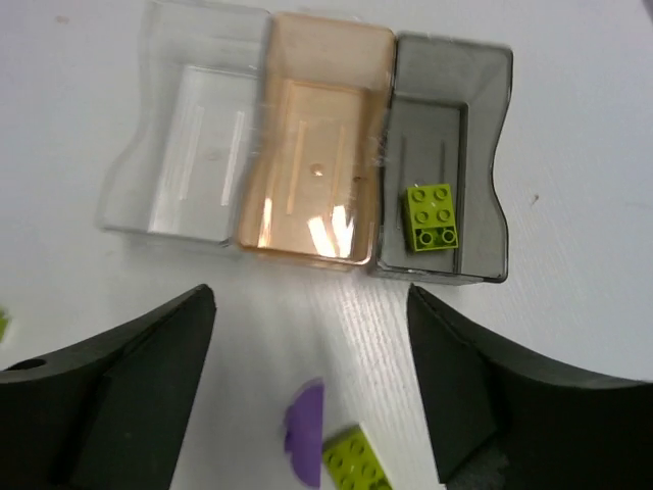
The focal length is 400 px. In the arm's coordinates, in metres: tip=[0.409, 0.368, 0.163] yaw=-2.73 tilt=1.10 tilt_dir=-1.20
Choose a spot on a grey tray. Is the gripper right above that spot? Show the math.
Grey tray: at (452, 84)
Going straight down, the gripper lands at: (302, 316)
Offset right in the picture ≈ 0.110 m
Offset up in the picture ≈ 0.175 m
Picture right, in the arm's axes = (cos(yaw), sin(yaw)) = (cos(-2.73), sin(-2.73)) = (-0.916, -0.400)
Picture up, in the arm's axes = (-sin(yaw), cos(yaw)) = (0.400, -0.916)
Move = offset right × picture right + offset up × picture up = 0.110 × (-0.916, -0.400) + 0.175 × (0.400, -0.916) = (-0.031, -0.204) m
New position = tip + move = (0.409, 0.368) + (-0.031, -0.204) = (0.378, 0.164) m
Distance to move = √((-0.031)² + (-0.204)²) = 0.206 m
Lined up (within 0.02 m)? 0.206 ≥ 0.02, so no
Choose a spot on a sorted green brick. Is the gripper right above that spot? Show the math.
Sorted green brick: at (430, 224)
Going straight down, the gripper lands at: (302, 316)
Offset right in the picture ≈ 0.090 m
Offset up in the picture ≈ 0.066 m
Picture right, in the arm's axes = (cos(yaw), sin(yaw)) = (cos(-2.73), sin(-2.73)) = (-0.916, -0.400)
Picture up, in the arm's axes = (-sin(yaw), cos(yaw)) = (0.400, -0.916)
Move = offset right × picture right + offset up × picture up = 0.090 × (-0.916, -0.400) + 0.066 × (0.400, -0.916) = (-0.056, -0.096) m
New position = tip + move = (0.409, 0.368) + (-0.056, -0.096) = (0.353, 0.272) m
Distance to move = √((-0.056)² + (-0.096)²) = 0.111 m
Lined up (within 0.02 m)? 0.111 ≥ 0.02, so no
